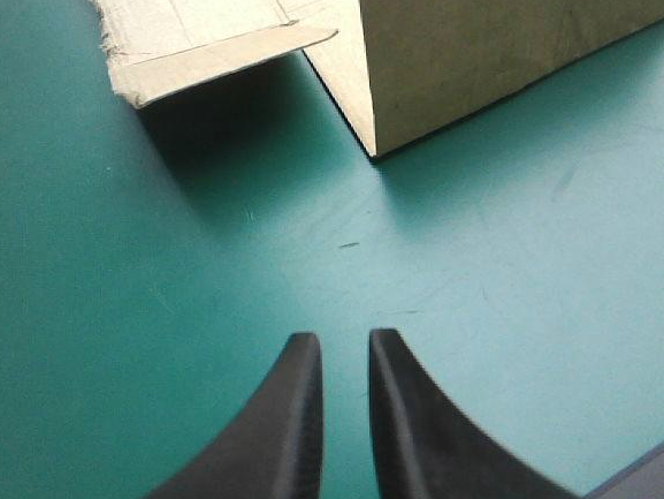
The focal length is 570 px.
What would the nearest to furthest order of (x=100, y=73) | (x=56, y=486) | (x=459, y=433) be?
(x=459, y=433), (x=56, y=486), (x=100, y=73)

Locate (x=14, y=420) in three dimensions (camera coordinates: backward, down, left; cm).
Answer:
(-24.4, 7.1, 13.2)

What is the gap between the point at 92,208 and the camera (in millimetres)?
282

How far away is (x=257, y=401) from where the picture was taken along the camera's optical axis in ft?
0.29

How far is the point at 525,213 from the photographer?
25.0 centimetres

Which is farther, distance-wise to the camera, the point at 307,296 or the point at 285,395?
the point at 307,296

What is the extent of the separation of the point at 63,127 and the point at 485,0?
0.22 meters

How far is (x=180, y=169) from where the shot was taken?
28.4 centimetres

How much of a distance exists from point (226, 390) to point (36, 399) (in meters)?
0.08

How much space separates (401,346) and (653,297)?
16.6 centimetres

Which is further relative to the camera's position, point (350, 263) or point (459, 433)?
point (350, 263)

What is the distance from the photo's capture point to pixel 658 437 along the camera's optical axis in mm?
209

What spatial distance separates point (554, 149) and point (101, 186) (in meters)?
0.22

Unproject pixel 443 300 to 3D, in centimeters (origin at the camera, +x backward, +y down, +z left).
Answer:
(-24.0, 2.1, -4.7)

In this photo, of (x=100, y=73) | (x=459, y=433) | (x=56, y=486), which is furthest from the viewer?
(x=100, y=73)

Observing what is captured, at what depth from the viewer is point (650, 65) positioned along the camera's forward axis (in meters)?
0.27

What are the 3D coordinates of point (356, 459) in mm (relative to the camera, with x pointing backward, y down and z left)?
(-220, 79, -9)

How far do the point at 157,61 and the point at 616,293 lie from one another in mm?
247

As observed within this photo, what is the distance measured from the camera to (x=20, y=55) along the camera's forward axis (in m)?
0.33

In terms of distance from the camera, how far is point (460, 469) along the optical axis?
0.229 feet

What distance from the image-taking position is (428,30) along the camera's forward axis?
0.22 m

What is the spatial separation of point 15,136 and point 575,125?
28.6 centimetres

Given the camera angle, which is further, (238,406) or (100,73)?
(100,73)
